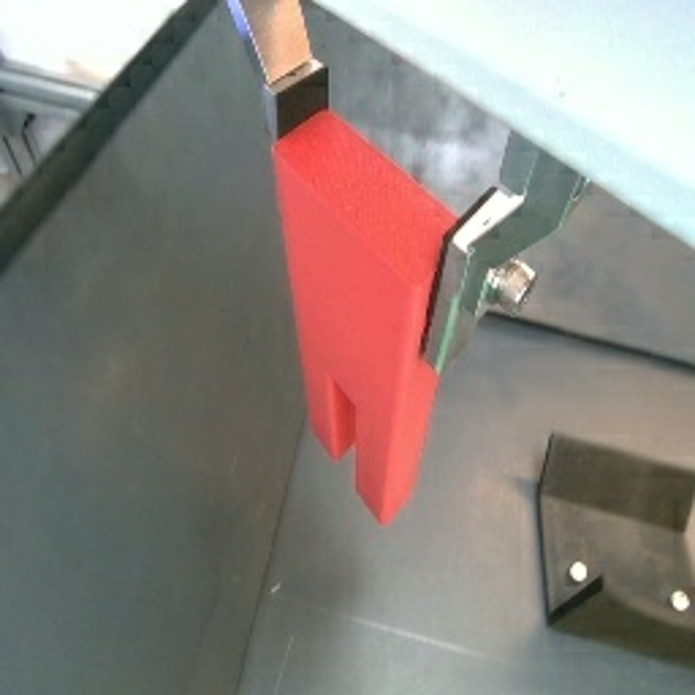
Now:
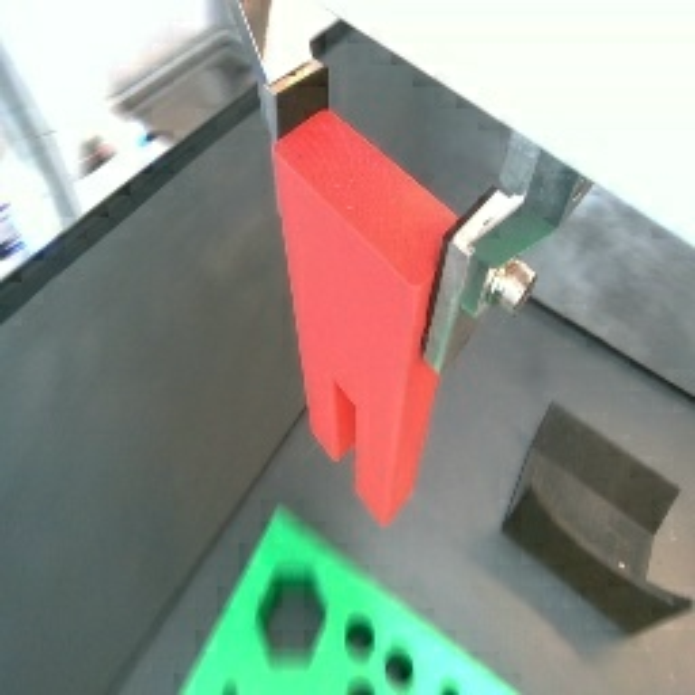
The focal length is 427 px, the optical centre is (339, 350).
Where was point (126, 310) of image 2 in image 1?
out of view
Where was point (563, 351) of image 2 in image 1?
[523, 357]
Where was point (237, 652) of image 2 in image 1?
out of view
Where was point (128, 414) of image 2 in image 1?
out of view
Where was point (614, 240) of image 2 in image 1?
hidden
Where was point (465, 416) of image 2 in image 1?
[458, 493]
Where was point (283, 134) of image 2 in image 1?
moved
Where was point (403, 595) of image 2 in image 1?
out of view
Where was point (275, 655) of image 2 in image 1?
out of view
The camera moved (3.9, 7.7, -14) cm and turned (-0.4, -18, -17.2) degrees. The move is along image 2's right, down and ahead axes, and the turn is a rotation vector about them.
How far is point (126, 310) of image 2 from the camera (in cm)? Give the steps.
In image 1: out of view, so can't triangulate
Depth by eye ≈ 33.6 cm
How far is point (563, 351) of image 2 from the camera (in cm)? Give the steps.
In image 1: (523, 357)
Lens distortion: small
With the camera's turn undone = (523, 357) rotated by (0.4, 18, 17.2) degrees = (698, 444)
Shift in x = 698 - 563 = 135 px
Pixels from centre = 698 - 339 = 359 px
Depth = (focal length · move right - pixels from centre · move ahead) / shift = (427 · 3.9 - 359 · (-14)) / 135 = (1665.3 - (-5026)) / 135 = 6691.3 / 135 = 49.6 cm
